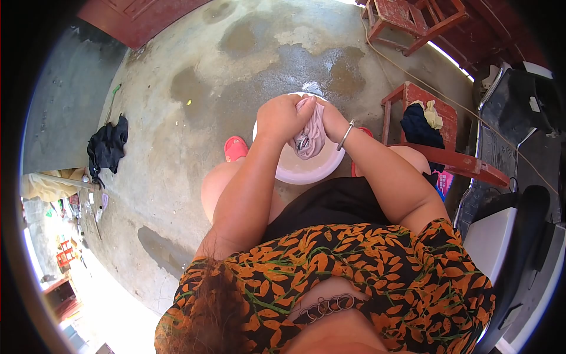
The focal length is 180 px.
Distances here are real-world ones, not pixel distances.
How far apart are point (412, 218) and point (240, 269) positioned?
0.884 ft

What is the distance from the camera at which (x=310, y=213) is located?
421 mm

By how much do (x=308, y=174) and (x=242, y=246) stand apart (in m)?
0.480

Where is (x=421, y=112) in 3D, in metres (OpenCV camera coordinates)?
(0.370, -0.208, 0.417)

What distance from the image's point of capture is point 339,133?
327 mm

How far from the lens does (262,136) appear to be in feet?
1.000

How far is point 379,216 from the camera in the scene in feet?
1.175

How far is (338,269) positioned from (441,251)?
0.450 ft

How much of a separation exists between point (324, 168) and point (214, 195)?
0.496 metres

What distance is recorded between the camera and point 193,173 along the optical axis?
787 millimetres

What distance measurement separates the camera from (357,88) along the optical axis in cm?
75.7

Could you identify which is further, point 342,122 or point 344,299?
point 342,122

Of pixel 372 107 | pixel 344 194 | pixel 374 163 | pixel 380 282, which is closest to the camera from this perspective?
pixel 380 282

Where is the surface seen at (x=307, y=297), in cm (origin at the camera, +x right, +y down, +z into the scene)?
(1.3, 13.2, 17.9)

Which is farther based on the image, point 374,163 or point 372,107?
point 372,107

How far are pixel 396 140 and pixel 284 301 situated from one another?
861 mm

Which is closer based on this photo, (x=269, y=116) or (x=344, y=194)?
(x=269, y=116)

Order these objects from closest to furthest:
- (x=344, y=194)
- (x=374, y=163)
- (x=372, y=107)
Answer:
(x=374, y=163), (x=344, y=194), (x=372, y=107)

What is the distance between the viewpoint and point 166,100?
736 millimetres

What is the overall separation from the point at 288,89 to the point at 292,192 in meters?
0.471

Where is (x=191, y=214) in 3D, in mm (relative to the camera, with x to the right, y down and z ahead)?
(-535, 159, 800)

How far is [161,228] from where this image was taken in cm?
82.6

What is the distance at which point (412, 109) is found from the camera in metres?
0.428
